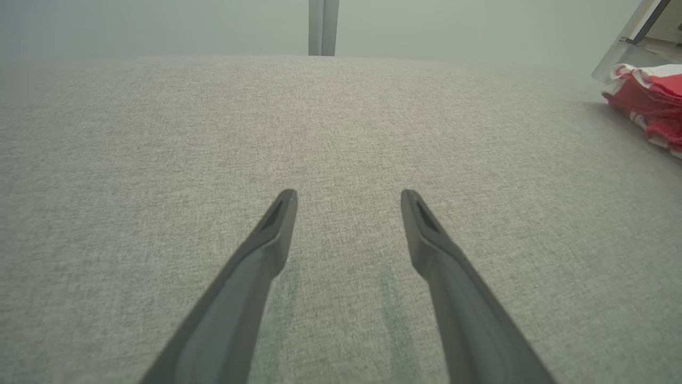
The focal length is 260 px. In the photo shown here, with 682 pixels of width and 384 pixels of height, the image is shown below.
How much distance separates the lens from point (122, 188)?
0.477 ft

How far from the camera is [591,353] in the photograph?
4.66 inches

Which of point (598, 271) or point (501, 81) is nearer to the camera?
point (598, 271)

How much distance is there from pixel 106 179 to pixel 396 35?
0.655 meters

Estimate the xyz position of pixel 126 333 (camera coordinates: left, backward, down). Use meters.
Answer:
(0.086, -0.101, 0.060)

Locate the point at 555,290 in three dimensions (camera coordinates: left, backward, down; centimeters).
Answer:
(-11.7, -13.6, 5.8)

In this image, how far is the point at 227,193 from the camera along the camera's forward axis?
0.498ft

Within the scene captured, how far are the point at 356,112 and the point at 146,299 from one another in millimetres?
189

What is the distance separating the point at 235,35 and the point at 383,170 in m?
0.518

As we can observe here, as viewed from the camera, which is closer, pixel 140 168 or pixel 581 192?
pixel 140 168

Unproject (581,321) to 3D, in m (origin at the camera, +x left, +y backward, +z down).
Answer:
(-0.125, -0.128, 0.071)

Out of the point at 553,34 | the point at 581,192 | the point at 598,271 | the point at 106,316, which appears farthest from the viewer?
the point at 553,34

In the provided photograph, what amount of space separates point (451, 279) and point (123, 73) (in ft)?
1.036

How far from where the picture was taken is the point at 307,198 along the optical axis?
0.156 m

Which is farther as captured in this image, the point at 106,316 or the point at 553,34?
the point at 553,34

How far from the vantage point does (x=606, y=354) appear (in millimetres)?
119

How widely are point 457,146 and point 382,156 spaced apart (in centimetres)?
6.7

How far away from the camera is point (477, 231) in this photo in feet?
0.508

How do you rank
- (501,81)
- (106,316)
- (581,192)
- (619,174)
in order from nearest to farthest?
(106,316) → (581,192) → (619,174) → (501,81)

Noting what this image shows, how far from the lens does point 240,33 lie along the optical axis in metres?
0.526

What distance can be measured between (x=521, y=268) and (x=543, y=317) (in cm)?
2.5

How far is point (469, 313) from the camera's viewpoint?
0.207 feet

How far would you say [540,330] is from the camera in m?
0.122
